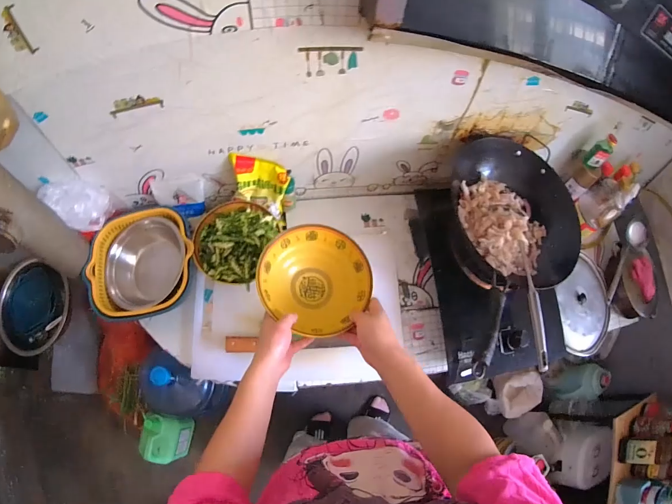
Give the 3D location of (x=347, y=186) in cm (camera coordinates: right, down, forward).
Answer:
(3.0, -15.3, 81.7)

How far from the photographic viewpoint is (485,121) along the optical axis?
0.642 m

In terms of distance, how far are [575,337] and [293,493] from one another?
795 millimetres

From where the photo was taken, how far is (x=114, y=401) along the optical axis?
104.2 cm

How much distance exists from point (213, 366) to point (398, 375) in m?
0.390

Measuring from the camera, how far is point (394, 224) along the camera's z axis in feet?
2.754

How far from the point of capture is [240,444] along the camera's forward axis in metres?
0.374

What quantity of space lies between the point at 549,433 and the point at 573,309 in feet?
1.990

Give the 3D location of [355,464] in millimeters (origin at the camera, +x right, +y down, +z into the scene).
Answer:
(36, 270, 391)

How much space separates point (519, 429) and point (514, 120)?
1.130 metres

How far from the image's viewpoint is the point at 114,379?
3.465ft

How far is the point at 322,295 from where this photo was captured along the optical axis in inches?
23.87

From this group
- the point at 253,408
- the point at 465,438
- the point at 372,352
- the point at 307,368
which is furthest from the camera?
the point at 307,368

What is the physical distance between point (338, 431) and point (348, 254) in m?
0.821

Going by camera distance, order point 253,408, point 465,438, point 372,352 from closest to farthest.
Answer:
point 465,438 < point 253,408 < point 372,352

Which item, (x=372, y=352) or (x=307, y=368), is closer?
(x=372, y=352)

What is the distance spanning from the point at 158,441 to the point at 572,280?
1348mm

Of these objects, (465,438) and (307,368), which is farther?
(307,368)

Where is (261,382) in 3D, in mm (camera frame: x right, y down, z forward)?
(-94, 172, 428)

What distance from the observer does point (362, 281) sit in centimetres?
57.6

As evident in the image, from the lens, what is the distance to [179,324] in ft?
2.304

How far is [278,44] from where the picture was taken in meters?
0.432
